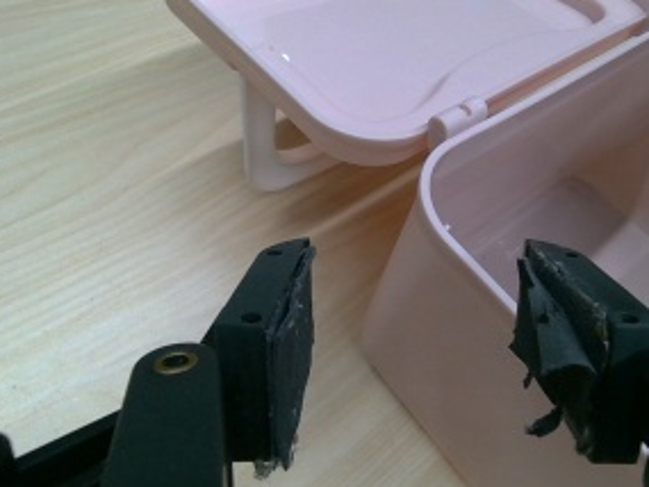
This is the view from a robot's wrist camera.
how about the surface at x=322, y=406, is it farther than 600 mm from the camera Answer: no
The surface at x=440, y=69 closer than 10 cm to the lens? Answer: no
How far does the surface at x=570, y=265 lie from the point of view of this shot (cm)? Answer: 8.9 cm.
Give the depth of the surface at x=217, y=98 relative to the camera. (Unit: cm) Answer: I'd estimate 32.2 cm.
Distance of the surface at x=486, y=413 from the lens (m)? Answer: The camera is 0.170 m from the surface at x=486, y=413.
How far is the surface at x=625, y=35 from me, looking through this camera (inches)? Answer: Its depth is about 9.2 in.
